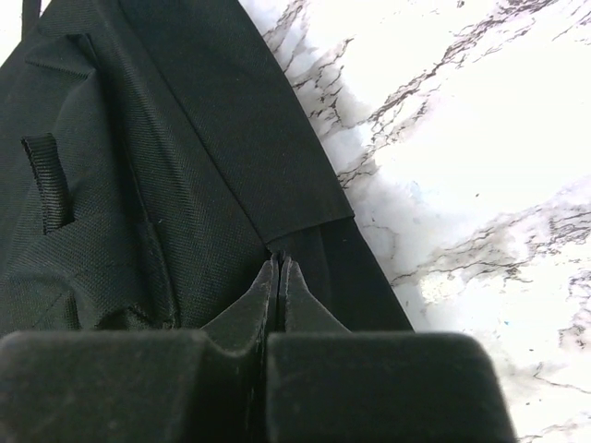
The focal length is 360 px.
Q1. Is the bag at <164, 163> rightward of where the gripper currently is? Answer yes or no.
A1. No

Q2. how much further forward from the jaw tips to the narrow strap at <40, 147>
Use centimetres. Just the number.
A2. 4.2

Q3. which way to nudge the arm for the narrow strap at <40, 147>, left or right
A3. left

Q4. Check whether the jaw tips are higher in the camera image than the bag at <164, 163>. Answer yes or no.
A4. No

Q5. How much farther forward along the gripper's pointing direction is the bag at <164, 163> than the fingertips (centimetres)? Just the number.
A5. 5.0

